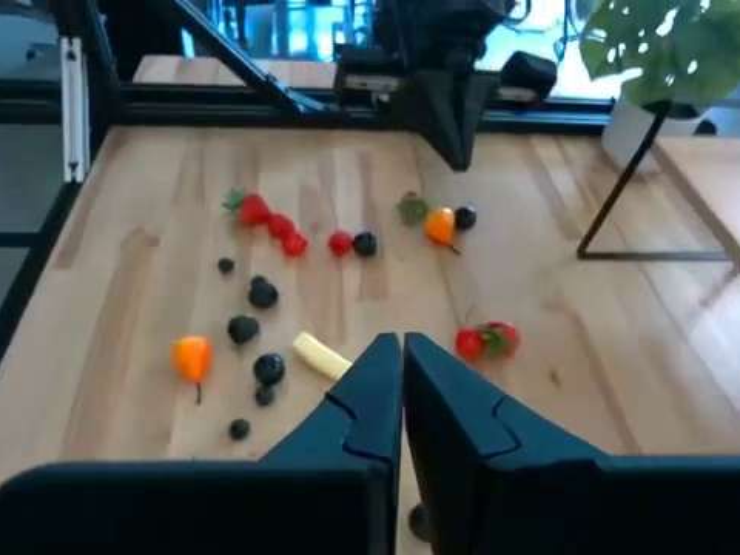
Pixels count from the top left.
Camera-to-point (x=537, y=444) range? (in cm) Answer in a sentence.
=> In this image, the depth of point (x=537, y=444) is roughly 6.2 cm.
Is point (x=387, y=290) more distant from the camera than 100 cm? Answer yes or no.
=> No
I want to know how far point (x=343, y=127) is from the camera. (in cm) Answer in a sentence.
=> From the look of it, point (x=343, y=127) is 63.9 cm from the camera.
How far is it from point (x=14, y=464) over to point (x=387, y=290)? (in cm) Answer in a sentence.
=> The real-world distance between point (x=14, y=464) and point (x=387, y=290) is approximately 31.3 cm.
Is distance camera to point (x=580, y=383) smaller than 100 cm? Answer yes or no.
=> Yes
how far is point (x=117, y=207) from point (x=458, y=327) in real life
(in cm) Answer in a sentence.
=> Between point (x=458, y=327) and point (x=117, y=207), the distance is 36.1 cm.
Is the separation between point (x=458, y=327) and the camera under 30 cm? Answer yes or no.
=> No
